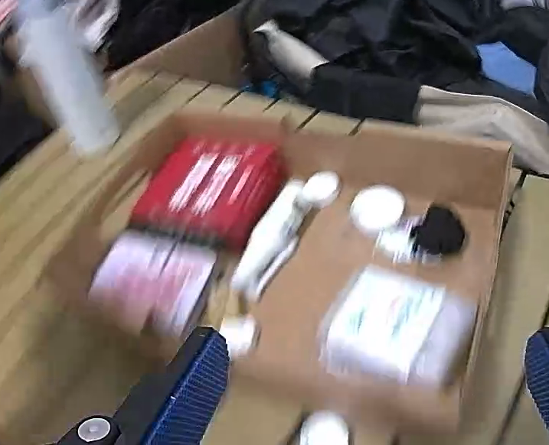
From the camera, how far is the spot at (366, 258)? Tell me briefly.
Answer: The spot at (366, 258) has a depth from the camera of 0.353 metres.
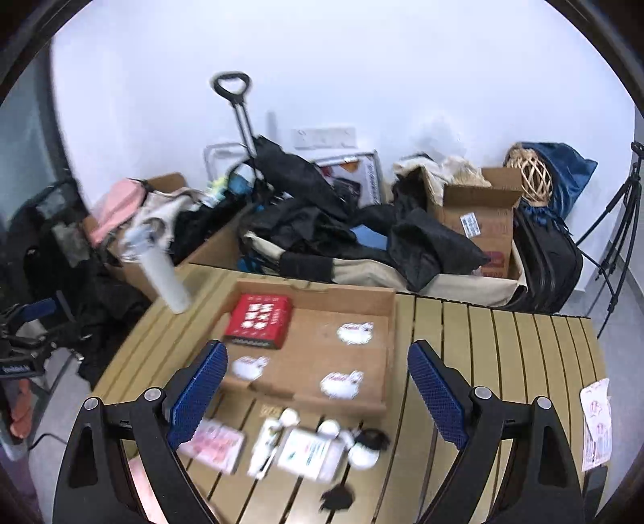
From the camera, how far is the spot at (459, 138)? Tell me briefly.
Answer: The spot at (459, 138) has a depth from the camera of 0.651 metres.
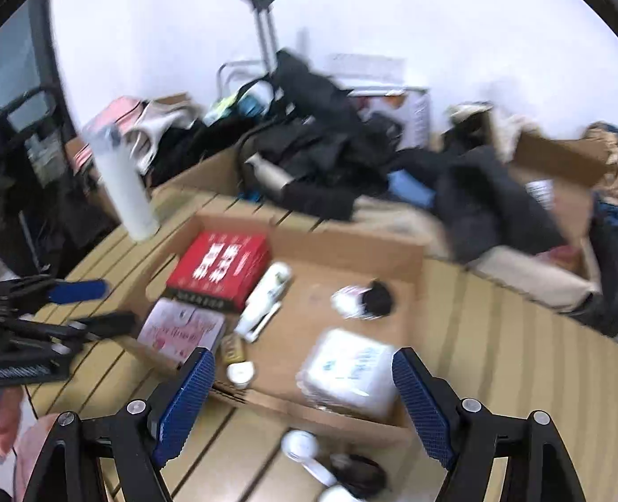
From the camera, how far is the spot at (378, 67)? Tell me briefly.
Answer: The spot at (378, 67) has a depth from the camera of 0.675 metres.
